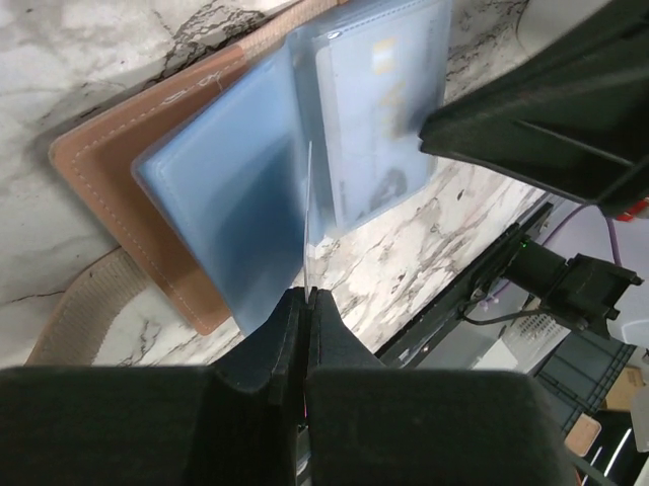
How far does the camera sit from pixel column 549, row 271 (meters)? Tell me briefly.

Approximately 0.495 meters.

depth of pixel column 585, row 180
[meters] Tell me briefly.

It's roughly 0.166 meters from the lens.

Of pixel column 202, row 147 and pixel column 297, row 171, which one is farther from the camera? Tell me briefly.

My answer is pixel column 297, row 171.

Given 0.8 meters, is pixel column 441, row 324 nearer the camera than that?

Yep.

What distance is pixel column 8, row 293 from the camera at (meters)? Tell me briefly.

Estimated at 0.110 meters.

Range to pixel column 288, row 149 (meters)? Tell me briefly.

Maybe 0.138 meters.

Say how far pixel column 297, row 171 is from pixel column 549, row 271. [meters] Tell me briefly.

I'd say 0.455 meters.

